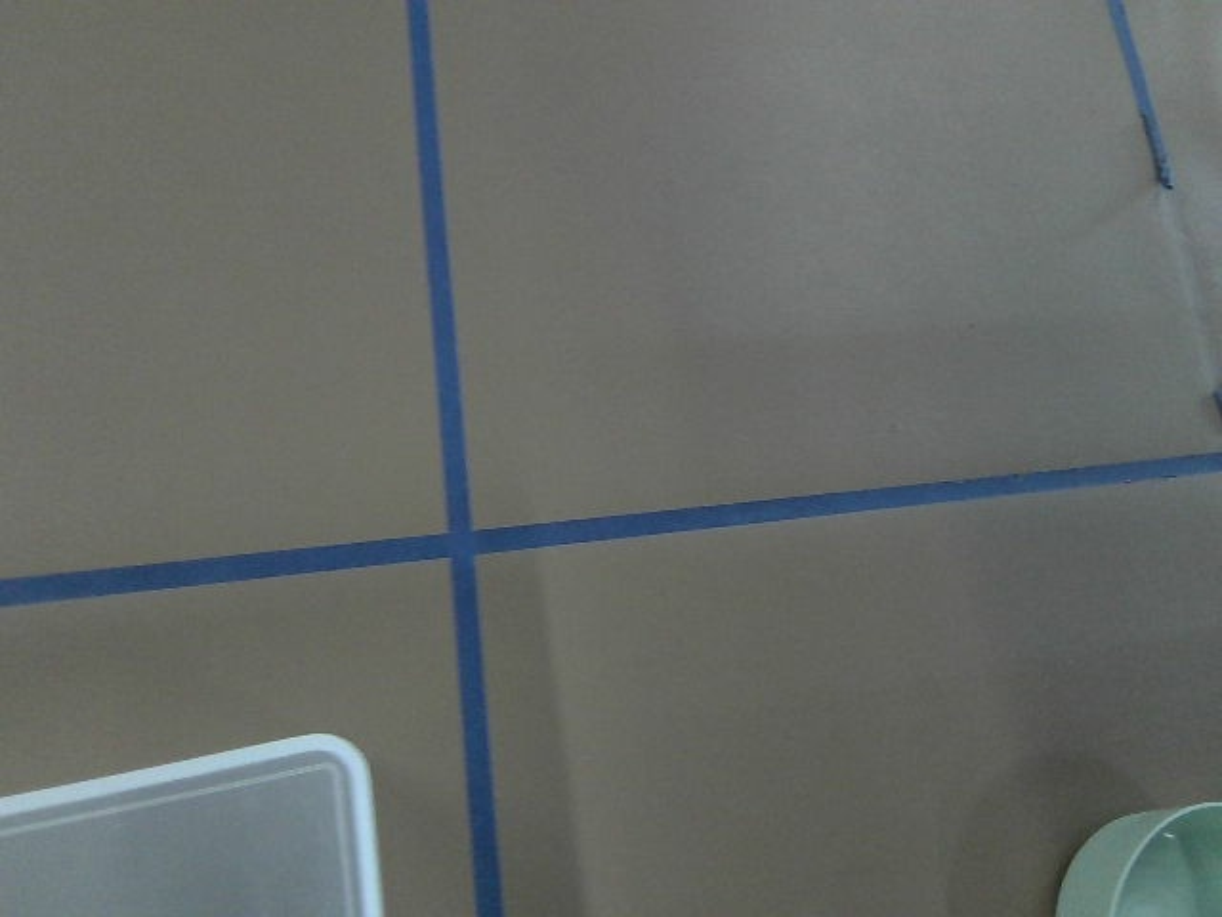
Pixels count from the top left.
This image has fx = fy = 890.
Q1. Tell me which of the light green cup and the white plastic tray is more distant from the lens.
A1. light green cup

